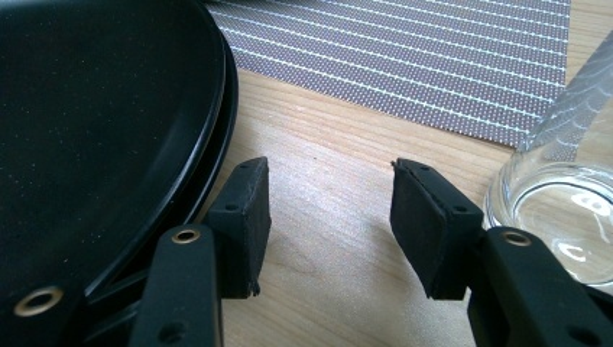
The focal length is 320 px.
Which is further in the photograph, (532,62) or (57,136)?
(532,62)

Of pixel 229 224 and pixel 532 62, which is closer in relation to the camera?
pixel 229 224

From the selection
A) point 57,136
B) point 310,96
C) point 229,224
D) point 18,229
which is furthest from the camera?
point 310,96

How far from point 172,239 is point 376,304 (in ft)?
0.22

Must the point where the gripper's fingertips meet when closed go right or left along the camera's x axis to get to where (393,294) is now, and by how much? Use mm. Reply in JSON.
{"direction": "right", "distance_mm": 20}

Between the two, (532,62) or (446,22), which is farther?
(446,22)

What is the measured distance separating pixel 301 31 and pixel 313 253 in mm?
130

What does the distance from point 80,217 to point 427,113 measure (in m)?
0.14

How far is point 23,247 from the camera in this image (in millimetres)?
94

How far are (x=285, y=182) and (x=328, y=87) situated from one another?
0.06 metres

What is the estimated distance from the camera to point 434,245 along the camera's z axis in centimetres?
7.2

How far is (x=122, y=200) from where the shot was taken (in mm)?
98

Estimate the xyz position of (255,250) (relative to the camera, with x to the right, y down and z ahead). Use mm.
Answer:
(-12, 19, 78)

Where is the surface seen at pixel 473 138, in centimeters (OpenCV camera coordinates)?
(7.2, -1.5, 13.4)

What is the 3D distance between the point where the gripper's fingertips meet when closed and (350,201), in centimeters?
1.2

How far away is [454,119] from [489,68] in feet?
0.14

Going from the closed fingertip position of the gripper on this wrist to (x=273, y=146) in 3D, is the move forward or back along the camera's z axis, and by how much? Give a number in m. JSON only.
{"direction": "forward", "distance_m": 0.024}

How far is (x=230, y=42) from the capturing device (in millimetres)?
177

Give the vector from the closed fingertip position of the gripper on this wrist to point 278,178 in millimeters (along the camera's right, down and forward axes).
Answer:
(-20, -4, 15)

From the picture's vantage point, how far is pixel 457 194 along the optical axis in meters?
0.07

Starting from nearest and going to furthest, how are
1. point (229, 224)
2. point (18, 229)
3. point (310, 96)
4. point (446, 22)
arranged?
point (229, 224) → point (18, 229) → point (310, 96) → point (446, 22)

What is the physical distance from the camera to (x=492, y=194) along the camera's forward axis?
0.388 ft

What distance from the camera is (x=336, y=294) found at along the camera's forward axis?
0.10 m

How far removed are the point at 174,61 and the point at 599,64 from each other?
0.14 m

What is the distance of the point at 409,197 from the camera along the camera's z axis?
86 mm

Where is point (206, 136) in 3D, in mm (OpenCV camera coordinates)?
(-29, -11, 91)

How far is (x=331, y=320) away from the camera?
9.8cm
